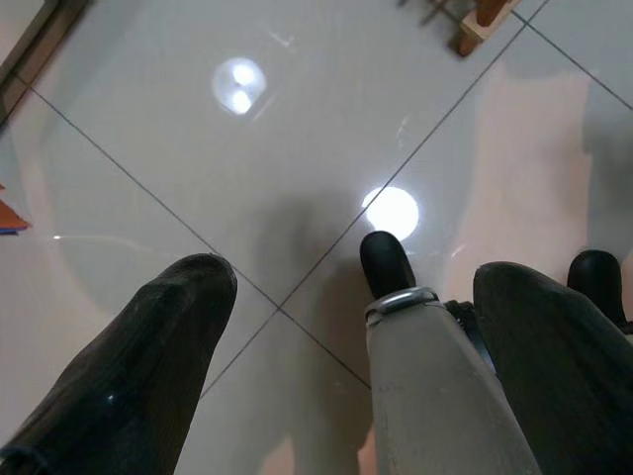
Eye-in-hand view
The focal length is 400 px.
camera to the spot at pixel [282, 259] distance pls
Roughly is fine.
65 cm
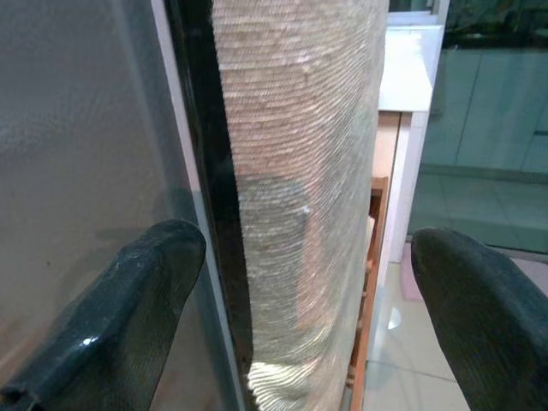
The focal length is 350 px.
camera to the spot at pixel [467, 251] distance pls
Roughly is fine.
8 cm
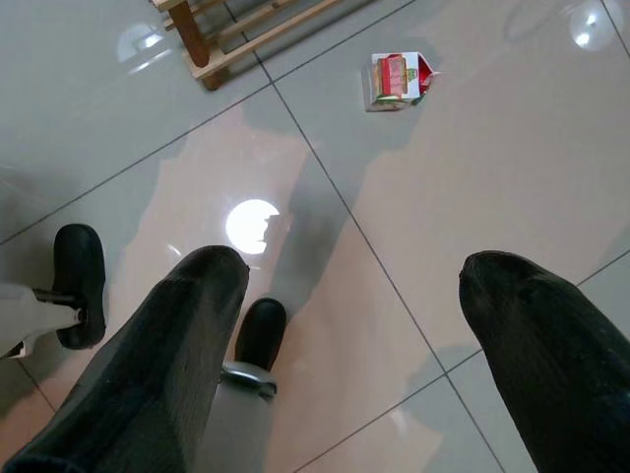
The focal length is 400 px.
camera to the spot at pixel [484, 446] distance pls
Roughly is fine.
71 cm
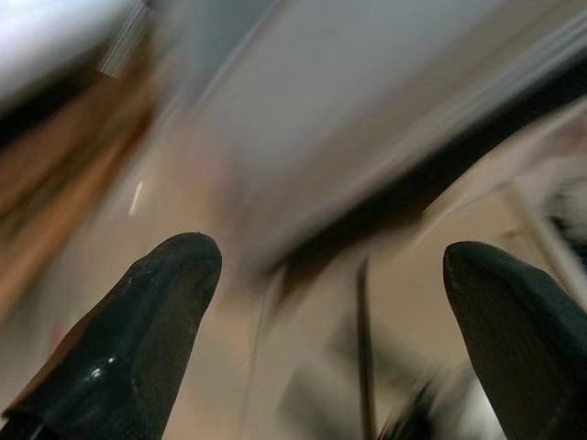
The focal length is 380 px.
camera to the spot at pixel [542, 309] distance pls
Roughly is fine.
7 cm
